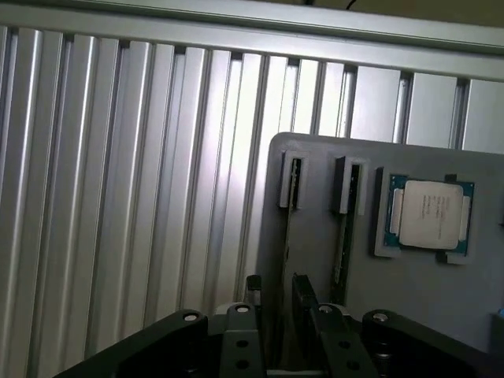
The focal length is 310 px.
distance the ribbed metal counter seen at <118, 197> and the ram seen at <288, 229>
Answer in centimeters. 12.2 cm
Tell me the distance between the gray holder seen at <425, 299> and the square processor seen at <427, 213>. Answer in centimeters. 6.1 cm
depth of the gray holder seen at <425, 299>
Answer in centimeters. 20.7 cm
